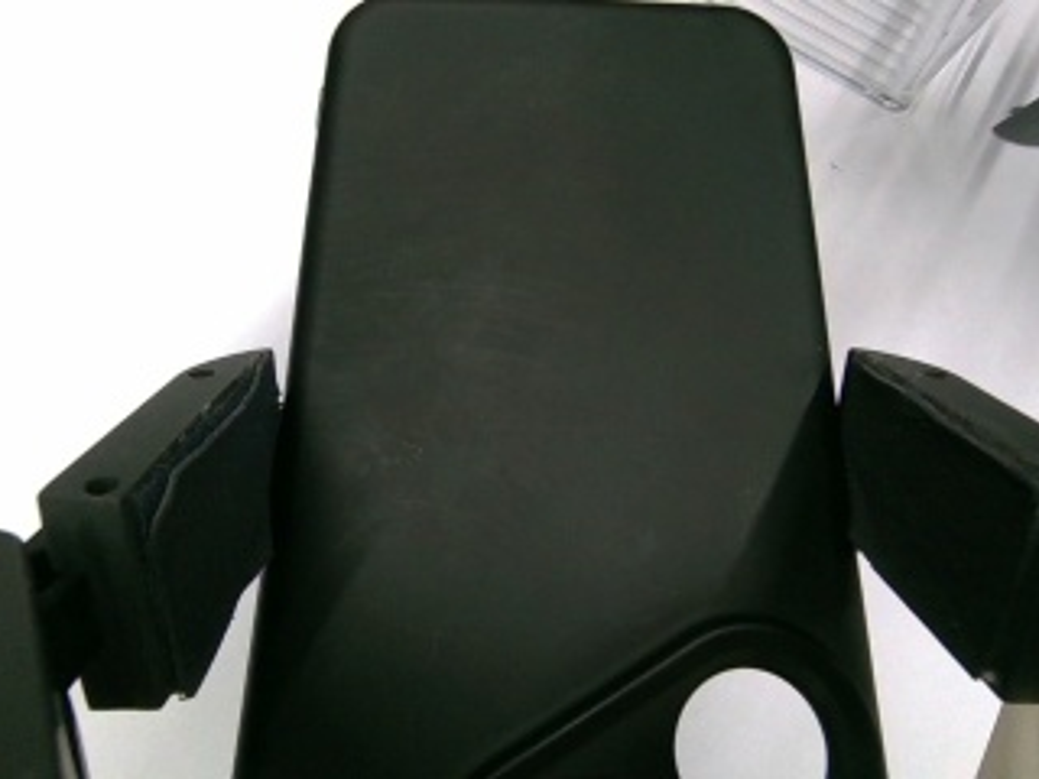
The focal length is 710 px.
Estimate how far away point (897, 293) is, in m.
0.251
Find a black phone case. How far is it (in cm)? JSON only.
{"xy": [563, 543], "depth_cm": 8.4}
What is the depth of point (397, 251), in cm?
9.5
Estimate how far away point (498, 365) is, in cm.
9.0
